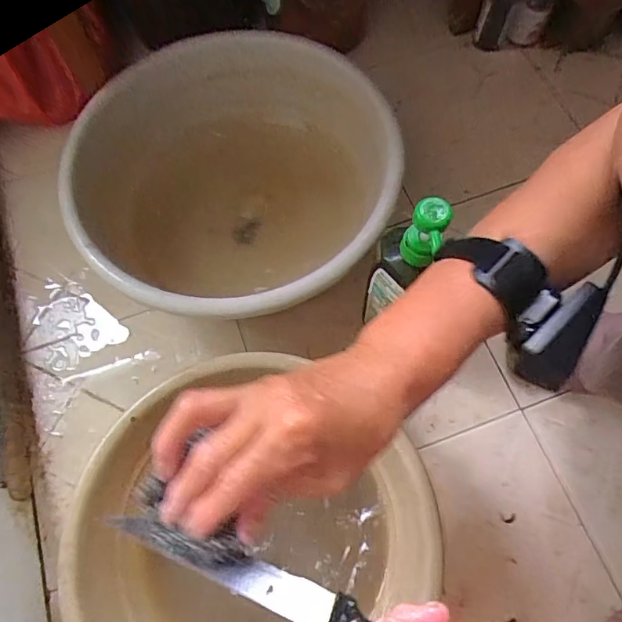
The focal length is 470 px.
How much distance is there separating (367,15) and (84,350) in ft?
1.95

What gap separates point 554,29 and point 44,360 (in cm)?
90.2

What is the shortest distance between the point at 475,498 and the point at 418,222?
0.35m

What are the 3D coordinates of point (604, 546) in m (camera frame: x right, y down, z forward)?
(0.326, 0.262, 0.522)

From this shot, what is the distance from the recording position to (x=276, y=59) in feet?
2.01

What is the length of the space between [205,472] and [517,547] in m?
0.45

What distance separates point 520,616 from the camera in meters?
0.50

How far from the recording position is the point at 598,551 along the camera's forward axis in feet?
1.71

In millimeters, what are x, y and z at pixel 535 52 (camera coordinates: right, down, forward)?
(353, -406, 739)

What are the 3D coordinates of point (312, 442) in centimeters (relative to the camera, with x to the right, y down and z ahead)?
(0.1, 6.2, 22.3)

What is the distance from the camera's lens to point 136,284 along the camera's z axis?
19.61 inches

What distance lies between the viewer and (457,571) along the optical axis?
1.686 ft

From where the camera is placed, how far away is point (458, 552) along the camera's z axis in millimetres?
520

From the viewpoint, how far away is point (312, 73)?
62.0cm

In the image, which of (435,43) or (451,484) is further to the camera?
(435,43)

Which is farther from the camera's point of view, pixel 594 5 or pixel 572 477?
pixel 594 5

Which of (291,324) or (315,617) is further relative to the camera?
(291,324)

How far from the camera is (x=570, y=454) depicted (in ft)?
1.84

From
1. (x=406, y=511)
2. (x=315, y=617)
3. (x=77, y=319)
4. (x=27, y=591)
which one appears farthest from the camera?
(x=77, y=319)

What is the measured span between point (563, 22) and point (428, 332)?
726 millimetres

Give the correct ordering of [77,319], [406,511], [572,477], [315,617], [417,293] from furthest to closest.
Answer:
1. [77,319]
2. [572,477]
3. [406,511]
4. [417,293]
5. [315,617]

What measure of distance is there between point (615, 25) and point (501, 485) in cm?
72.9

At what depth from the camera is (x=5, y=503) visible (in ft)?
1.69
